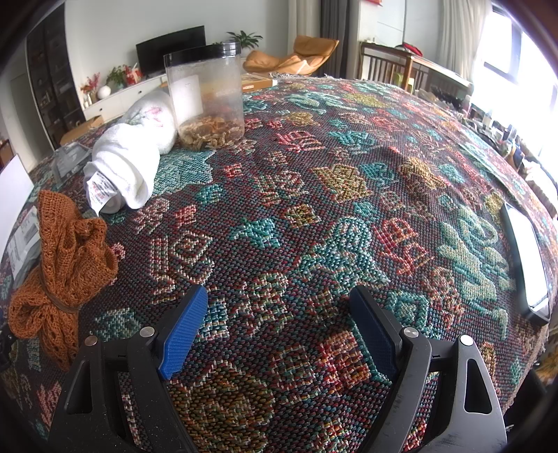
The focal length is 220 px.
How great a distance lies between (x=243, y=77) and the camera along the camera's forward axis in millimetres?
403

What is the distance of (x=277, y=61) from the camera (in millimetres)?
1553

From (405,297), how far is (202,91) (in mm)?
241

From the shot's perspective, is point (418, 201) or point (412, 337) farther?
point (418, 201)

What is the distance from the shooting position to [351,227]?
146mm

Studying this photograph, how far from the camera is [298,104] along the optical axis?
1.017 ft

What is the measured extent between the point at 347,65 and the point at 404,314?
106.61 inches

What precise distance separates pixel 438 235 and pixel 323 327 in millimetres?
122

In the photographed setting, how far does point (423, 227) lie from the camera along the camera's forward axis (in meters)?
0.144

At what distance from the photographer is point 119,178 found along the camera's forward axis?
0.437ft

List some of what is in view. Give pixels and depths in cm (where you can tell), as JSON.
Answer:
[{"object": "black lid", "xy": [202, 53], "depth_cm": 14.0}, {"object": "phone", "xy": [526, 258]}, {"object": "white towel", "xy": [129, 156], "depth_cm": 13.8}]

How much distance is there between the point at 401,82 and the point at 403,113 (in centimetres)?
184.5

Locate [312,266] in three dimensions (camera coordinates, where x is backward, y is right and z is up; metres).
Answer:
(-0.128, 0.022, -0.022)

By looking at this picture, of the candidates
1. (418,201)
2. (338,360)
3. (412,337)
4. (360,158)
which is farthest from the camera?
(360,158)

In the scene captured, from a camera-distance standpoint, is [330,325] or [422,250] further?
[422,250]

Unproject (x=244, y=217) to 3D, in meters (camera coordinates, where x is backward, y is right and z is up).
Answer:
(-0.154, -0.023, 0.009)

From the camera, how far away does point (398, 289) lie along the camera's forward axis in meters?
0.113

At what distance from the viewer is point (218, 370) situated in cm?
8.9
